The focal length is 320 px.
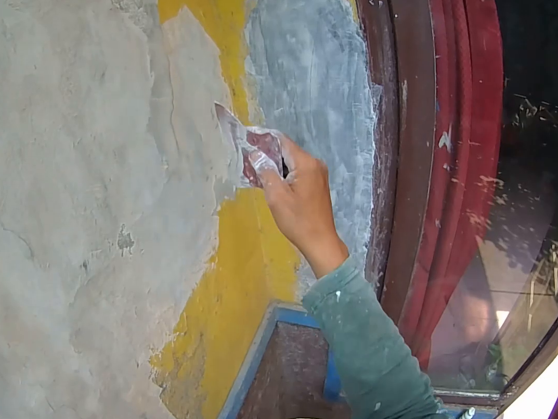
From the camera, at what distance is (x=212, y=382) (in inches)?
19.77

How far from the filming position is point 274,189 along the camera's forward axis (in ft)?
1.067

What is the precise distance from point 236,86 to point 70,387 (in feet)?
1.626

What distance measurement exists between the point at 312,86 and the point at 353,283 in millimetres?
313

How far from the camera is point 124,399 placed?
28.0 cm

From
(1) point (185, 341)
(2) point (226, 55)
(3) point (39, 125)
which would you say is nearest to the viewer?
(3) point (39, 125)

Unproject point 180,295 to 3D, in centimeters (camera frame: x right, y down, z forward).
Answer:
(-12.7, 11.2, 39.5)

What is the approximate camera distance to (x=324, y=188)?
332 millimetres

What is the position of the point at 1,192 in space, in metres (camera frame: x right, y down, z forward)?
(-0.185, -0.018, 0.158)

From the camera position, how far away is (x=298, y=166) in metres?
0.323

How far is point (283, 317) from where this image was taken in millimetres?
818

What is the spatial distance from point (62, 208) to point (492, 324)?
6.985ft

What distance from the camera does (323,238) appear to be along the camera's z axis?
0.327 meters

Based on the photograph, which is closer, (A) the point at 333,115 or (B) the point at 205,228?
(B) the point at 205,228

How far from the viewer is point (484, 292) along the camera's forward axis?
6.012 ft

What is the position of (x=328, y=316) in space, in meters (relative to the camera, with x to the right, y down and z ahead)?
(0.059, 0.118, 0.346)

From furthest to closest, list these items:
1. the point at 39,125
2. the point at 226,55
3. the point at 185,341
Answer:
the point at 226,55, the point at 185,341, the point at 39,125

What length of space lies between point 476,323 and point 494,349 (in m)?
1.042

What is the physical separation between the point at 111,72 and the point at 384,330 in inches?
15.10

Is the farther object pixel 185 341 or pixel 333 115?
pixel 333 115

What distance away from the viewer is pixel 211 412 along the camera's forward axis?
19.97 inches

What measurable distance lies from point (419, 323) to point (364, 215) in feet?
1.747
